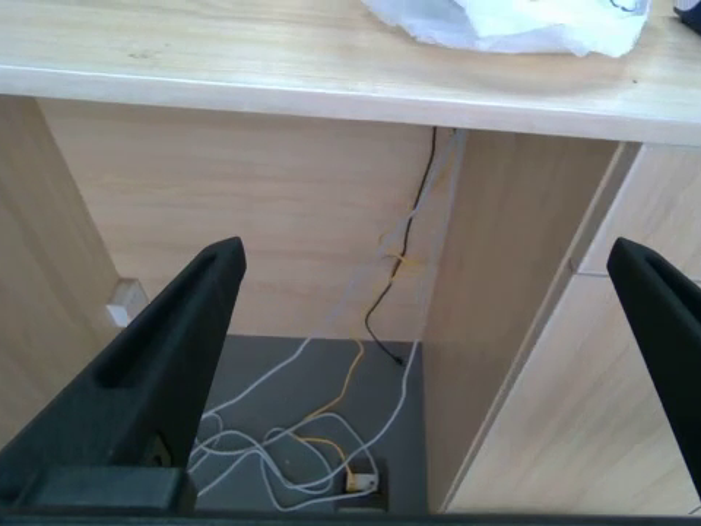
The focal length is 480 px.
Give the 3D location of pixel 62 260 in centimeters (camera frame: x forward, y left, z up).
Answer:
(93.1, 51.8, 0.3)

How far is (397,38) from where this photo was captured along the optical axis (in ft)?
1.180

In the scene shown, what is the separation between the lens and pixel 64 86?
30.4 cm

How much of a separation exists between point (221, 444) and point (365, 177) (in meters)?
0.673

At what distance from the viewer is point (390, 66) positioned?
1.063ft

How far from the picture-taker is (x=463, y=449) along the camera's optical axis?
0.731 m

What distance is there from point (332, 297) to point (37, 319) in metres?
0.562

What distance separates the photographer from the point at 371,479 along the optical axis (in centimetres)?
103.2

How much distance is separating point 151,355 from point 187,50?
0.960 ft

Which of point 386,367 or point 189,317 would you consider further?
point 386,367

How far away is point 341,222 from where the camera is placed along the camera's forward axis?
3.208 ft

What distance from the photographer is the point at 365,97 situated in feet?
0.960

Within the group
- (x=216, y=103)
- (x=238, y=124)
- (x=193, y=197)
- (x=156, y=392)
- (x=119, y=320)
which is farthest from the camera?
(x=119, y=320)

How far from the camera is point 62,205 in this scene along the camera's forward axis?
91.9 cm

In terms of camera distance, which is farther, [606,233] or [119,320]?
[119,320]

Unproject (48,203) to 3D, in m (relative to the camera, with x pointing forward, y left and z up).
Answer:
(0.885, 0.513, 0.101)

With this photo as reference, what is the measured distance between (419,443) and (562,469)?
0.442m

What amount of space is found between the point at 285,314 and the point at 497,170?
2.369 feet

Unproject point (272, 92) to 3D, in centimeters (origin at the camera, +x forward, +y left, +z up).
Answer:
(29.5, 4.5, 10.1)

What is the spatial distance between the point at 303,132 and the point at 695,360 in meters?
0.802

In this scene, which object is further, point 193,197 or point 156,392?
point 193,197

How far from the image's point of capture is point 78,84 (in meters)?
0.302

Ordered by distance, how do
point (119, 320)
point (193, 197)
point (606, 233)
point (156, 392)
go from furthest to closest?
point (119, 320), point (193, 197), point (606, 233), point (156, 392)
